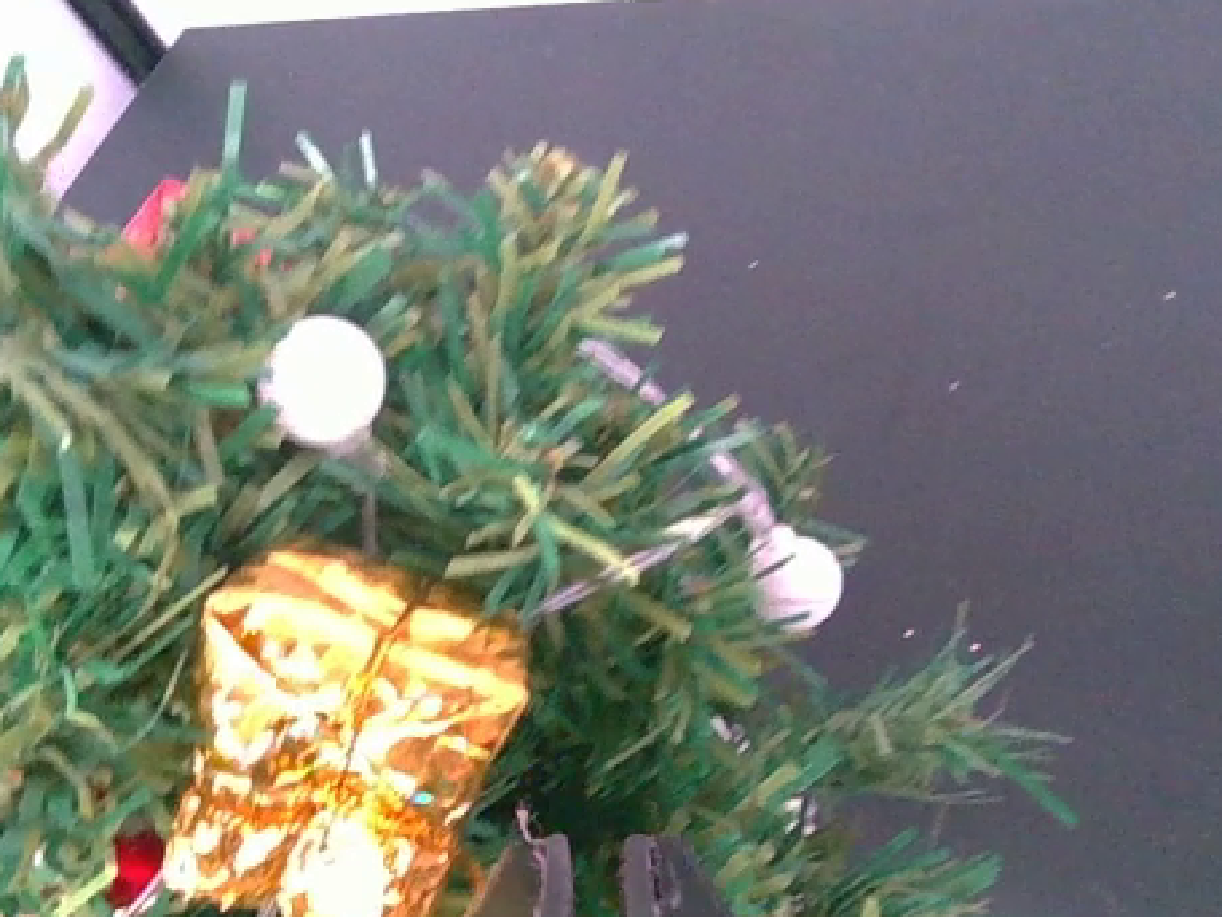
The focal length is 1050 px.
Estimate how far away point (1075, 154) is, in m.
0.421
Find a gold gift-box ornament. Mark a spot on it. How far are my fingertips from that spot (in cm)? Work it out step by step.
Where the fingertips would meet: pixel (595, 891), depth ≈ 9.6 cm
Gold gift-box ornament: pixel (344, 752), depth ≈ 9.7 cm
Ahead = object depth − fingertip depth = 9.7 − 9.6 = 0.1 cm
Right of the fingertips ≈ -2.3 cm
Down from the fingertips ≈ -1.2 cm
Straight-line distance = √(ahead² + right² + down²) = √(0.1² + (-2.3)² + (-1.2)²) = 2.6 cm
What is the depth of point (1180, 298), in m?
0.375
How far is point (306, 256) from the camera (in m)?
0.136
